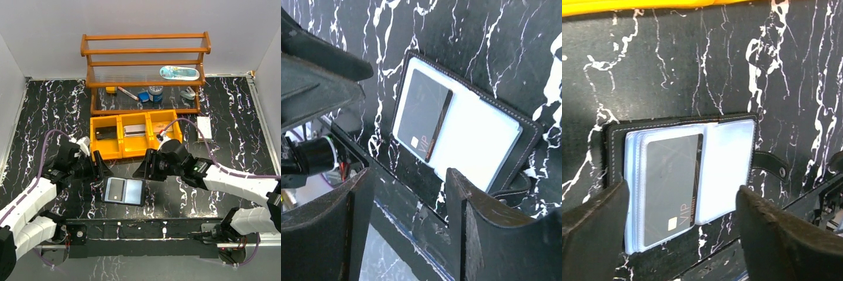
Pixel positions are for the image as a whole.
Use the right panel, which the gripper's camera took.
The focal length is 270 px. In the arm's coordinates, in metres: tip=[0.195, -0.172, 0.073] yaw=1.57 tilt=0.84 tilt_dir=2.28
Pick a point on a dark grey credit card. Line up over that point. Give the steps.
Dark grey credit card: at (670, 183)
Spot straight below the gripper: (634, 160)
Error right in the picture ≈ 0.029 m
Error up in the picture ≈ -0.027 m
Picture right, in the arm's axes = (cos(yaw), sin(yaw)) = (cos(1.57), sin(1.57)) = (0.001, 1.000)
Picture up, in the arm's axes = (-sin(yaw), cos(yaw)) = (-1.000, 0.001)
Move = error right × picture right + error up × picture up = 0.029 × (0.001, 1.000) + (-0.027) × (-1.000, 0.001) = (0.027, 0.029) m
Target = tip + move = (0.195, -0.172) + (0.027, 0.029) = (0.222, -0.143) m
Distance to move = √(0.027² + 0.029²) = 0.040 m
Already lined up (within 0.02 m)? 0.040 ≥ 0.02, so no
